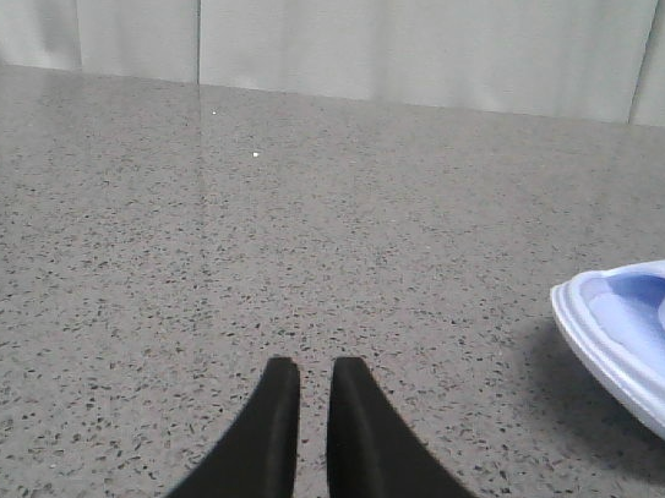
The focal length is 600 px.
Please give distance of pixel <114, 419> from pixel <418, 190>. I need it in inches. about 10.6 inches
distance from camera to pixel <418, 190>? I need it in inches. about 16.5 inches
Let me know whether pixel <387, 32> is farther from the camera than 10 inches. yep
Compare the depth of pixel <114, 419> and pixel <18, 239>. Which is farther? pixel <18, 239>
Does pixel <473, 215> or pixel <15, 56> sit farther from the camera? pixel <15, 56>
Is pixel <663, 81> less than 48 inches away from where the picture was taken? yep
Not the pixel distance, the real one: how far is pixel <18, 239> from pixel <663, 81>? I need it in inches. about 23.6 inches
